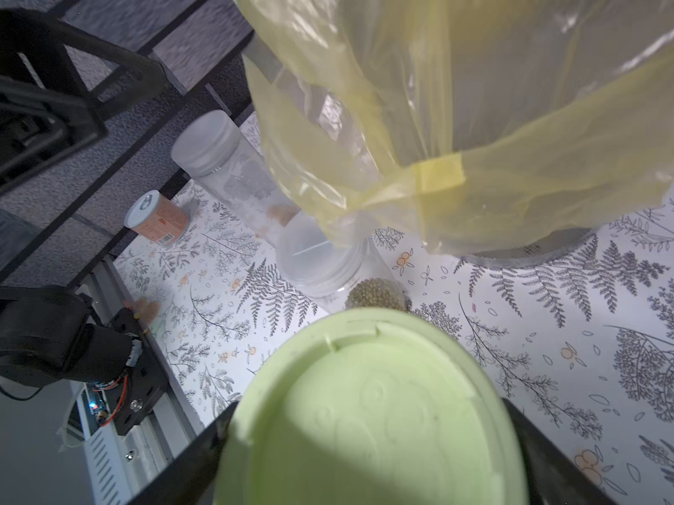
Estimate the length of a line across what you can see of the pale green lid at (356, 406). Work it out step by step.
Physical size ≈ 7.5 cm
Edges: (238, 406), (504, 406)
Size in the image = 504 − 238 = 266 px
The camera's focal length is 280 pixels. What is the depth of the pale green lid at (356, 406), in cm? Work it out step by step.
Distance = focal length × physical size ÷ size in the image = 280 × 7.5 ÷ 266 = 7.9 cm
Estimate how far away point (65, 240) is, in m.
0.539
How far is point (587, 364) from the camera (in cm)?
21.0
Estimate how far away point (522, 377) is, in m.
0.221
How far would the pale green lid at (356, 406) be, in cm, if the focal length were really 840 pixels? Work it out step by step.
Distance = focal length × physical size ÷ size in the image = 840 × 7.5 ÷ 266 = 23.7 cm
